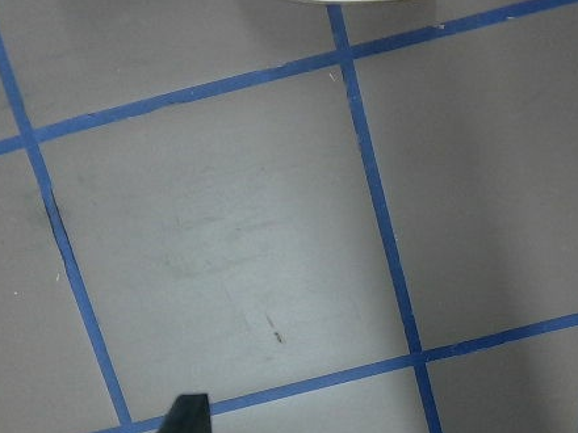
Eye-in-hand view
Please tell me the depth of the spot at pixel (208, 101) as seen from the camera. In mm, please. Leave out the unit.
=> 457
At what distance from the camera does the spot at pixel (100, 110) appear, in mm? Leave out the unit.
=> 465
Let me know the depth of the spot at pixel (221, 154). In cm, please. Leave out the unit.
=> 46
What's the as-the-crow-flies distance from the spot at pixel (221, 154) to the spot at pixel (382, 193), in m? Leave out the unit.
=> 0.12
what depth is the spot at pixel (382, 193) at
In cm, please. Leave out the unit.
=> 45
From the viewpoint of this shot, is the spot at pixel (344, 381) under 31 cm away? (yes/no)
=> No
